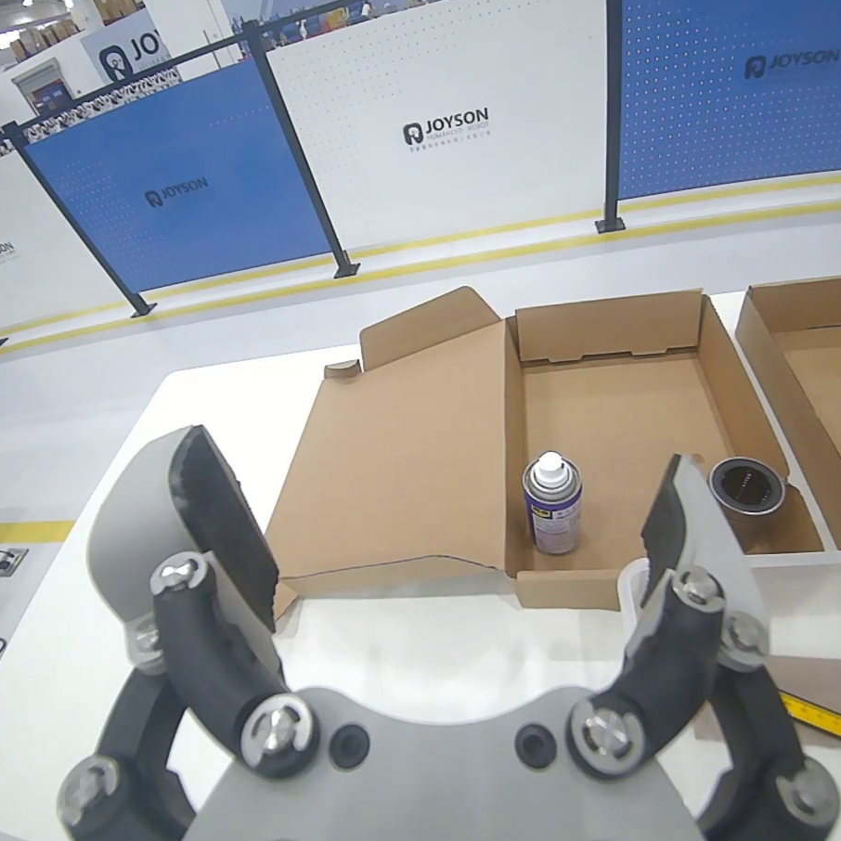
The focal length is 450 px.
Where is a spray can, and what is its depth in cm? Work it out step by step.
Pixel: (551, 483)
Edge pixels: (525, 503), (579, 503)
Size in pixels = 579 − 525 = 54 px
True size ≈ 3.9 cm
Depth = focal length × true size / size in pixels = 450 × 3.9 / 54 = 32.5 cm
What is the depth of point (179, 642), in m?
0.073
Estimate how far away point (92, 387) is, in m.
2.272
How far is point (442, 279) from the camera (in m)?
2.216
